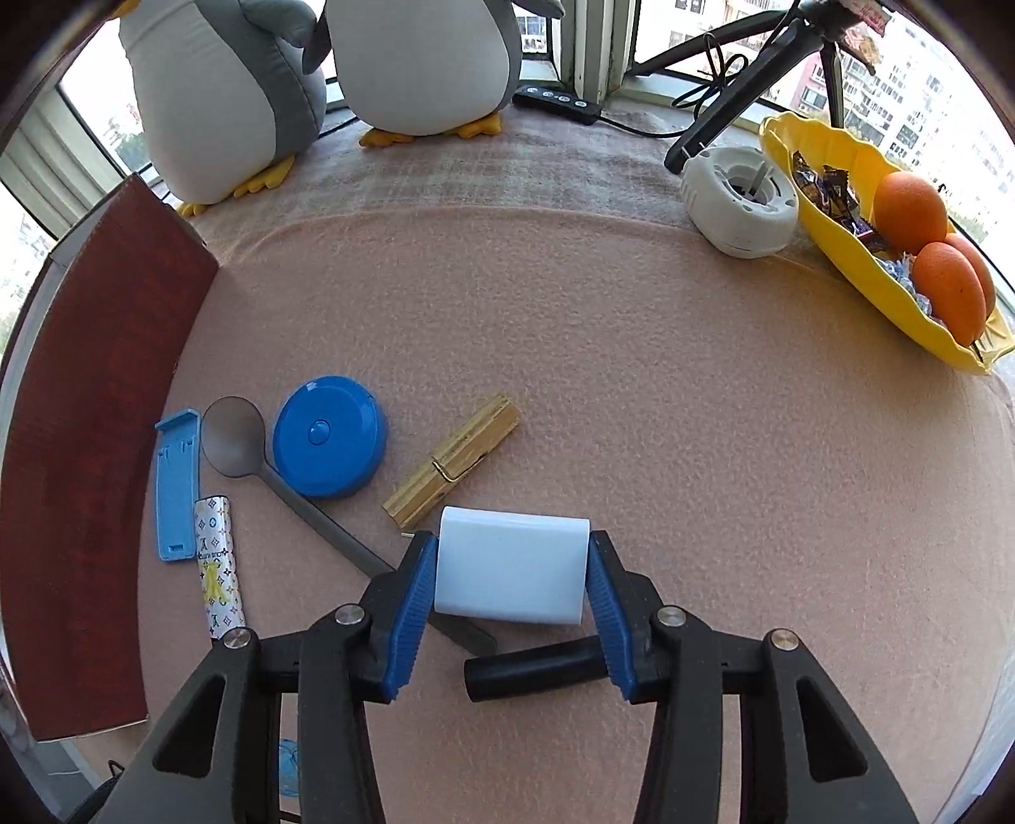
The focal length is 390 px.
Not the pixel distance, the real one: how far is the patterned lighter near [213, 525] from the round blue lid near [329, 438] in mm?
75 mm
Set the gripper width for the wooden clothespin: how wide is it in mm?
14 mm
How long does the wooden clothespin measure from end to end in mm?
60 mm
